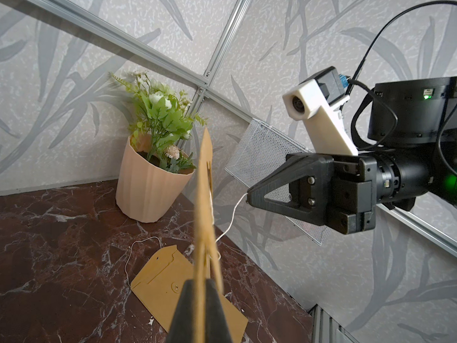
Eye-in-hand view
Q1. Compute the lateral displacement of the potted plant at <156, 168> from the center of the fingertips. Report lengths in centimeters. Just the number. Positive means right.
A1. -10.4

Q2. How far should the end effector advance along its axis to be level with the potted plant at <156, 168>? Report lengths in centimeters. Just the number.
A2. 38.9

